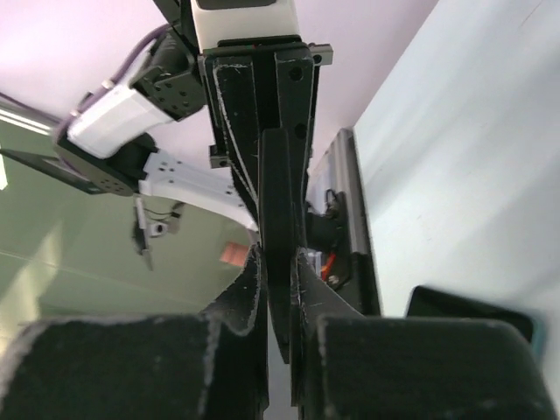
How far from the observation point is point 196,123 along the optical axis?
32.50 inches

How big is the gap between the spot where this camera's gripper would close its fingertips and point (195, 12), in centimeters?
13.6

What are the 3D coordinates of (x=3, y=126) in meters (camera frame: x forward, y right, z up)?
(0.856, -0.711, 0.217)

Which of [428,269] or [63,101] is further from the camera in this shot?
[63,101]

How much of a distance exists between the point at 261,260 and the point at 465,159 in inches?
13.36

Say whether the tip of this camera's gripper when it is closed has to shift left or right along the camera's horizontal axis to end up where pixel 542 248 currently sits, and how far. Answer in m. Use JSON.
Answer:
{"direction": "right", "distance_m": 0.201}

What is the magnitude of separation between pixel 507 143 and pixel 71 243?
1737 mm

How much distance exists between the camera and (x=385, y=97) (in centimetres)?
63.8

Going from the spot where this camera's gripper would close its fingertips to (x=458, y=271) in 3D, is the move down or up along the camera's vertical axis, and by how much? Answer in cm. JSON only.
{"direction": "down", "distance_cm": 4.1}

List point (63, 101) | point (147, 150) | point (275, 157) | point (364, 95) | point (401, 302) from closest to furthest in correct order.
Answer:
1. point (275, 157)
2. point (401, 302)
3. point (147, 150)
4. point (364, 95)
5. point (63, 101)

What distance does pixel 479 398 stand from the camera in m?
0.030

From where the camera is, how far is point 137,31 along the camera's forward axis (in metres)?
0.685

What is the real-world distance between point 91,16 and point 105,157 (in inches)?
15.97

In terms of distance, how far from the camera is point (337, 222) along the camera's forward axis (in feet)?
1.991

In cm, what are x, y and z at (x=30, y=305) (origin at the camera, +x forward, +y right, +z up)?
(181.1, -135.9, -50.1)

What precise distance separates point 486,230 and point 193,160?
74.2 centimetres

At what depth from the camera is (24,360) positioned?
0.032 meters

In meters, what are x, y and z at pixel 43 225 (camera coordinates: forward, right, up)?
(1.506, -1.071, -0.058)

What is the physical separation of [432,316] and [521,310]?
0.091 m

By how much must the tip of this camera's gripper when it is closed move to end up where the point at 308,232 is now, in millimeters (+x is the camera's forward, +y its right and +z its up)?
(425, 42, -17)

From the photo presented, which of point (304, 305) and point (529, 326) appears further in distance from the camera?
point (529, 326)

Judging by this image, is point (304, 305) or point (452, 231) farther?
point (452, 231)

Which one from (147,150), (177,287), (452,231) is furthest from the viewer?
(177,287)

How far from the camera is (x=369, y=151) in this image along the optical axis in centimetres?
62.6

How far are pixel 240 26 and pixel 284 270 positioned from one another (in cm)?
14.0

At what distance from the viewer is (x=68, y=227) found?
1.516 meters

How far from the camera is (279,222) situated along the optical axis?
13.4cm
